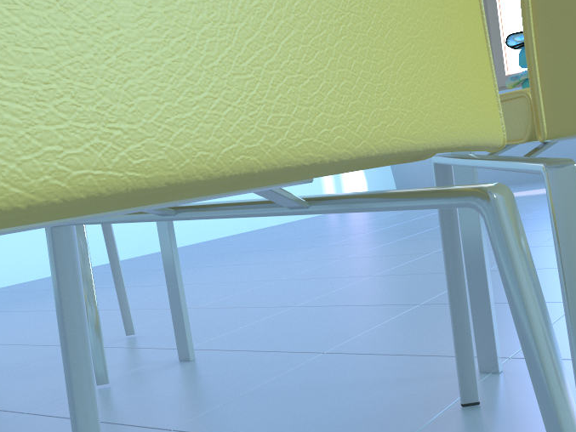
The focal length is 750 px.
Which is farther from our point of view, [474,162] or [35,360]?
[35,360]

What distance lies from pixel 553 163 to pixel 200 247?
3673mm

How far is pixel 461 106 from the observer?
298 mm

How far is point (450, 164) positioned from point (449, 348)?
526 mm

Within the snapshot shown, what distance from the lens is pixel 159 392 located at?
4.19 feet

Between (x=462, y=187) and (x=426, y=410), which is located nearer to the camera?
(x=462, y=187)

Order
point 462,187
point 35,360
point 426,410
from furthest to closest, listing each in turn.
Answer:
point 35,360 > point 426,410 > point 462,187

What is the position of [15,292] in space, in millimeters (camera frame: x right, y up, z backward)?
(-1169, -328, -3279)

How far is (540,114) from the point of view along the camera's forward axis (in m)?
0.54

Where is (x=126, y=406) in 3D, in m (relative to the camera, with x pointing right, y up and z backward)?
(-0.26, -0.31, -1.22)

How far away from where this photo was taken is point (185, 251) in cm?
408

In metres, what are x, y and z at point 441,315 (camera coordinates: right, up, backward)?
(0.32, -0.20, -1.54)

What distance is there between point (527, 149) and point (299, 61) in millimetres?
5678

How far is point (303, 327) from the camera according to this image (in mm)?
1623

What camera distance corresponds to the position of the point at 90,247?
3971 mm

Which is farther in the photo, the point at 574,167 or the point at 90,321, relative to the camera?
the point at 90,321

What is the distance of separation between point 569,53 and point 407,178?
573 centimetres

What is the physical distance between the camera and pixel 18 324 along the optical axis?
2315mm

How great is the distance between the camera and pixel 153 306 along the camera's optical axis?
2260mm

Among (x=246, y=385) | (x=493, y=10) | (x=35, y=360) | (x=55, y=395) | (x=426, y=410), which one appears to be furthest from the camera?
(x=493, y=10)

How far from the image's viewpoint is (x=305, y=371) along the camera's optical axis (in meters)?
1.27

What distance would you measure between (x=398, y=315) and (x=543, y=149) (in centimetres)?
98

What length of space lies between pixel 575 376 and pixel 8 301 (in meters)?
2.76
